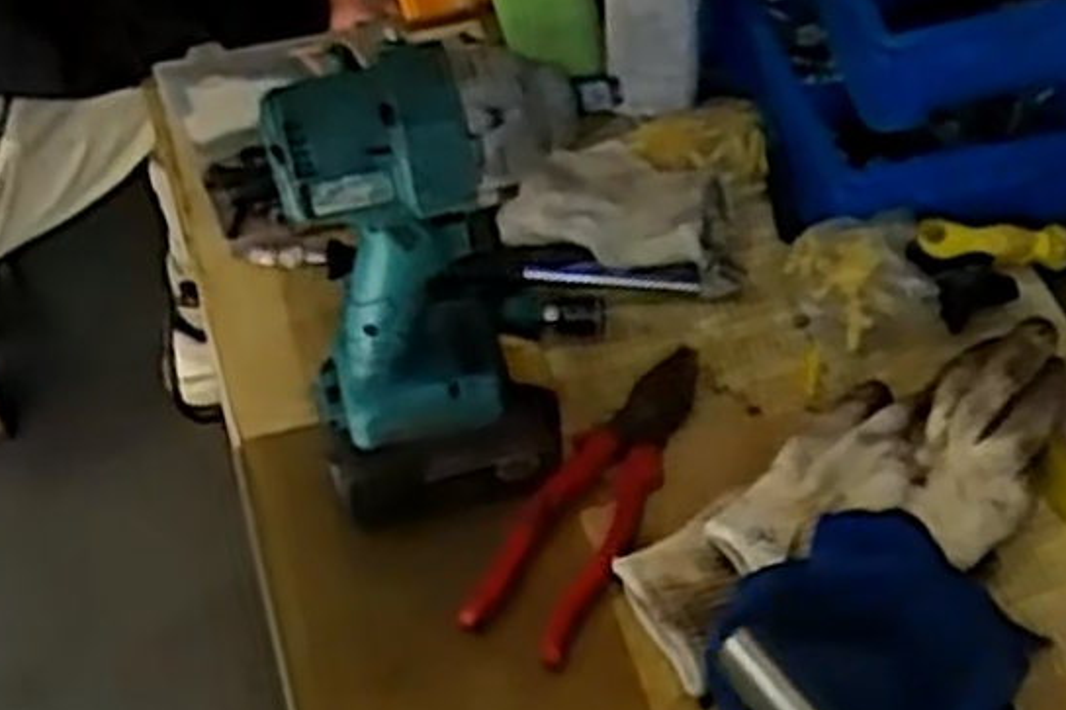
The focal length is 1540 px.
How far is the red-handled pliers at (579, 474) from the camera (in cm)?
77.9
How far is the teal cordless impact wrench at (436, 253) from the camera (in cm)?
69.8
